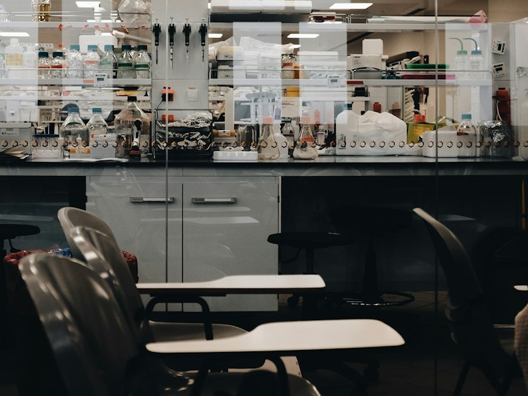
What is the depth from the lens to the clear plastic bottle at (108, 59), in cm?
365.8
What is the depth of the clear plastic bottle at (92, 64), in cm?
366.8
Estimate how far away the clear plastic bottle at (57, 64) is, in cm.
361.3
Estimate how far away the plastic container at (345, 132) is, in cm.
356.2
